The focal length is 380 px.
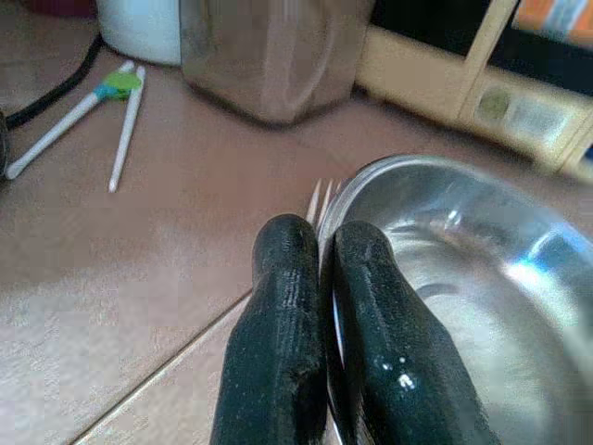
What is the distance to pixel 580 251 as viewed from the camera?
0.16 m

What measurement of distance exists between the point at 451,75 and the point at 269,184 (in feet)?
0.52

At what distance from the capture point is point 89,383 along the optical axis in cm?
13.3

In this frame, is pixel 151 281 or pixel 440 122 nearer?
pixel 151 281

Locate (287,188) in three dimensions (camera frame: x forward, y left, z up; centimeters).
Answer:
(22.8, 0.8, 2.0)

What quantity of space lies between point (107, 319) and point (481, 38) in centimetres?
27.3

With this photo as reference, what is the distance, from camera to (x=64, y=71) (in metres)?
0.27

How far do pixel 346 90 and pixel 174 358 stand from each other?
0.23m

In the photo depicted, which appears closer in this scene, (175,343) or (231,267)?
(175,343)

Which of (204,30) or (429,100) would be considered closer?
(204,30)

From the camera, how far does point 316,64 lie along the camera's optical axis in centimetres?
24.5

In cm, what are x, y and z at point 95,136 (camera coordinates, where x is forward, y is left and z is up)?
(23.0, 12.6, 5.2)

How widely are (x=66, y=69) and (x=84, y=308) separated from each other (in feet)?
0.69

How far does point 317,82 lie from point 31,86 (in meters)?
0.19

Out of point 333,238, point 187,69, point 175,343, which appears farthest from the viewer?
point 187,69

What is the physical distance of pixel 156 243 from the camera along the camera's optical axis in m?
0.18

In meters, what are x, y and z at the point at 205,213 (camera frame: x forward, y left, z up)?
(0.201, 0.051, 0.004)

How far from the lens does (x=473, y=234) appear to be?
0.561ft

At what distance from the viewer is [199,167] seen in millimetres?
228

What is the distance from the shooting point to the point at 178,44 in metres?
0.30

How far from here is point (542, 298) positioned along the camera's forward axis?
17.0cm

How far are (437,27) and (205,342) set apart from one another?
253 mm

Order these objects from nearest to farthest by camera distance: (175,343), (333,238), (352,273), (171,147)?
(352,273) < (333,238) < (175,343) < (171,147)
